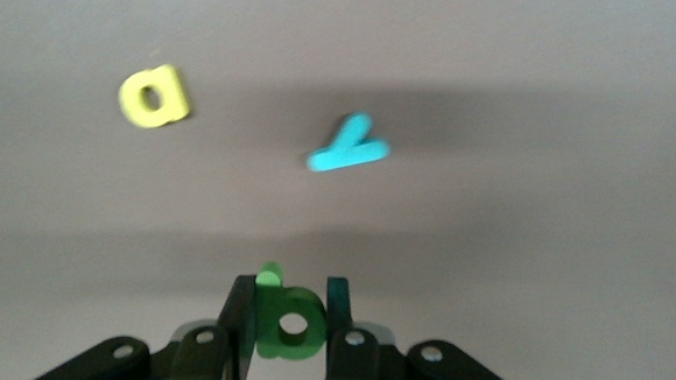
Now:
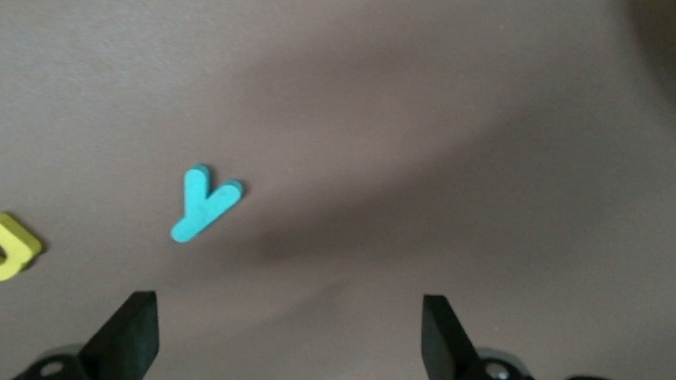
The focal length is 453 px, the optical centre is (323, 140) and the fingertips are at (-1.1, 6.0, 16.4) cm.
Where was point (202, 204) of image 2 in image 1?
[351, 147]
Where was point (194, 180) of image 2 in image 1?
[356, 123]
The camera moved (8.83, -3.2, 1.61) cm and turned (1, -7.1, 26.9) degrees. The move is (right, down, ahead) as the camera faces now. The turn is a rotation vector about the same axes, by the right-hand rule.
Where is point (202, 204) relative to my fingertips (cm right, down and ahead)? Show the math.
In image 1: (351, 147)
Lens distortion: small
Corrected for the turn = (351, 147) rotated by (-1, 7.1, -26.9) degrees = (408, 128)
Parallax in x = 408 − 202 = 206 px
Pixels from centre = 408 − 323 = 85 px
Depth = (focal length × move right − pixels from centre × move ahead) ÷ parallax = (453 × 8.83 − 85 × 1.61) ÷ 206 = (3999.99 − 136.85) ÷ 206 = 3863.14 ÷ 206 = 18.8 cm
Right of the camera = (x − centre x) × depth ÷ focal length = (202 − 323) × 18.8 ÷ 453 = -5.0 cm
Down from the camera = (y − centre y) × depth ÷ focal length = (204 − 140) × 18.8 ÷ 453 = 2.7 cm
From the fingertips = (right, down, depth) − fingertips = (-5.0, 2.7, 18.8) − (-1.1, 6.0, 16.4) = (-3.9, -3.3, 2.4) cm
Would the fingertips close on that exact spot? no
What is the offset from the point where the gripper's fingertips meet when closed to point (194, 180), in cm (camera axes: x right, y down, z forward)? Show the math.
In image 1: (356, 123)
Lens distortion: small
Corrected for the turn = (356, 123) rotated by (-1, 7.1, -26.9) degrees = (401, 104)
Parallax in x = 401 − 194 = 207 px
Pixels from centre = 401 − 323 = 78 px
Depth = (focal length × move right − pixels from centre × move ahead) ÷ parallax = (453 × 8.83 − 78 × 1.61) ÷ 207 = (3999.99 − 125.58) ÷ 207 = 3874.41 ÷ 207 = 18.7 cm
Right of the camera = (x − centre x) × depth ÷ focal length = (194 − 323) × 18.7 ÷ 453 = -5.3 cm
Down from the camera = (y − centre y) × depth ÷ focal length = (180 − 140) × 18.7 ÷ 453 = 1.7 cm
From the fingertips = (right, down, depth) − fingertips = (-5.3, 1.7, 18.7) − (-1.1, 6.0, 16.4) = (-4.2, -4.3, 2.3) cm
Would the fingertips close on that exact spot? no
